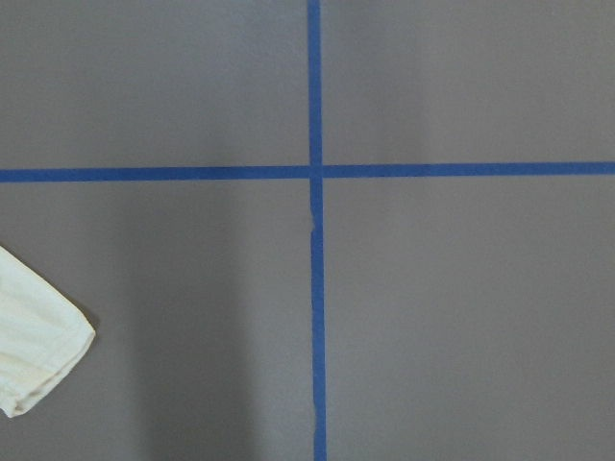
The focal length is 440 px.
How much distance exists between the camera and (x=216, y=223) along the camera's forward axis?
343 mm

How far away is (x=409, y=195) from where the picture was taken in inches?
13.60

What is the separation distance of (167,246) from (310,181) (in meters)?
0.12

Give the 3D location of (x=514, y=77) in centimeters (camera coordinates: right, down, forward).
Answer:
(16.0, -11.8, 34.5)

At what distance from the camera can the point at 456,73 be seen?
13.53 inches

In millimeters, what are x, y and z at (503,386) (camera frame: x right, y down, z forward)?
(153, 125, 350)

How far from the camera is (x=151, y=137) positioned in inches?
13.41

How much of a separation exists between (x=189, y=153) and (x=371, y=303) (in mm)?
183

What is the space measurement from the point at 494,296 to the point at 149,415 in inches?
11.22

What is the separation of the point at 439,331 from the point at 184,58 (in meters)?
0.29

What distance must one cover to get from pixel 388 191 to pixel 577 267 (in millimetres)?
161

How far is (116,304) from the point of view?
1.126 ft

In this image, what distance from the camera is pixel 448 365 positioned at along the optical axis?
34.9 cm

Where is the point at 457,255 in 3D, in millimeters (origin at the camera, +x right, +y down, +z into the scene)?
(117, 21, 347)

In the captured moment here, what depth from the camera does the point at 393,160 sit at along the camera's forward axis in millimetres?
344

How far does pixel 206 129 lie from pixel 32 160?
5.33 inches

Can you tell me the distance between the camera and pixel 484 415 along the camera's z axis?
351 mm

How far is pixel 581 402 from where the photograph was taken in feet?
1.15
